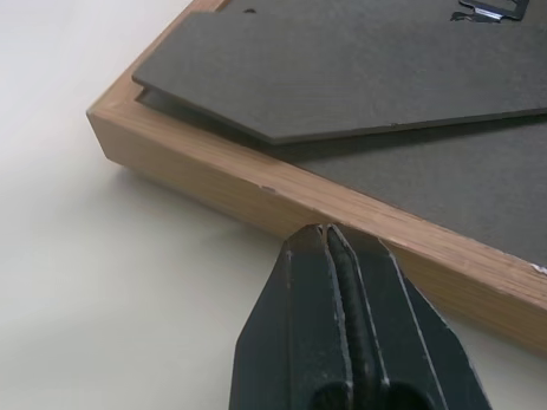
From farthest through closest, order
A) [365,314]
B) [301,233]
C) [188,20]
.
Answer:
1. [188,20]
2. [301,233]
3. [365,314]

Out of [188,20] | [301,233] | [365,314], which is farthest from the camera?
[188,20]

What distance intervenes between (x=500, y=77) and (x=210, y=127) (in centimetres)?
7.9

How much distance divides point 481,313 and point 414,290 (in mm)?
42

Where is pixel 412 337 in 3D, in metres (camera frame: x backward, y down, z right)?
(-0.062, 0.018, 0.018)

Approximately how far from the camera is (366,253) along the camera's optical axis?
7.9 cm

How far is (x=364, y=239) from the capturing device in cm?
8.7

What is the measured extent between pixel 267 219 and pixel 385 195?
1.15 inches

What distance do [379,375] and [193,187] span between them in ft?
0.259

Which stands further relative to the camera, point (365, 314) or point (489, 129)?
point (489, 129)

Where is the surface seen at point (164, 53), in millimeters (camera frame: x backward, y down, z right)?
(-121, -39, -28)

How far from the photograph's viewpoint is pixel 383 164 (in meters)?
0.113

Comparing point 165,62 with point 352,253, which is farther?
point 165,62

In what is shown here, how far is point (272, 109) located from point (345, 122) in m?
0.018

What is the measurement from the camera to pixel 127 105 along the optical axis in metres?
0.122

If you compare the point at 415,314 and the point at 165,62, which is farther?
the point at 165,62

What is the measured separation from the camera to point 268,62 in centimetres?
12.1

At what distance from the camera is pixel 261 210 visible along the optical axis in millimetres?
115

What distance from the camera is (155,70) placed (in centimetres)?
11.7

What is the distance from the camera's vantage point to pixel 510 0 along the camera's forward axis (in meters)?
0.160

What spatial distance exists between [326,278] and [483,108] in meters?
0.075

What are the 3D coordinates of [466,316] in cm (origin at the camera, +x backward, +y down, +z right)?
(-10.5, 2.5, 4.4)

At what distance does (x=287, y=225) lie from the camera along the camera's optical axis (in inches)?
4.49
